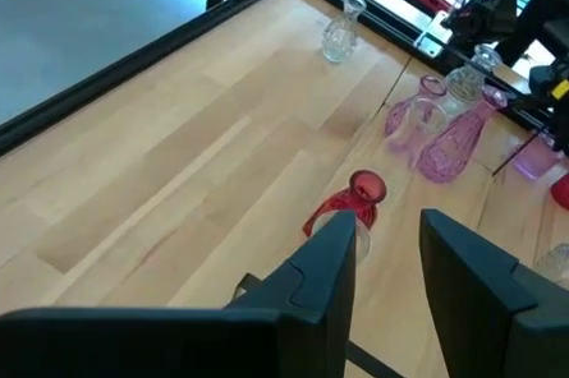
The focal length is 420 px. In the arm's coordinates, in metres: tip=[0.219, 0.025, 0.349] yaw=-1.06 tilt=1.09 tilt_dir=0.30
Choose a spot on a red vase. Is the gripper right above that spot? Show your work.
Red vase: at (359, 198)
Going straight down, the gripper lands: below the image
Offset right in the image ~ 0.090 m
Offset up in the image ~ 0.172 m
Image right, in the arm's axes = (cos(yaw), sin(yaw)) = (cos(-1.06), sin(-1.06)) = (0.489, -0.872)
Image up, in the arm's axes = (-sin(yaw), cos(yaw)) = (0.872, 0.489)
Move = offset right * image right + offset up * image up = 0.090 * (0.489, -0.872) + 0.172 * (0.872, 0.489) = (0.194, 0.006) m
New position = tip + move = (0.219, 0.025) + (0.194, 0.006) = (0.413, 0.031) m
Length of the move = sqrt(0.194**2 + 0.006**2) = 0.194 m
Lined up (within 0.02 m)? 0.194 >= 0.02, so no
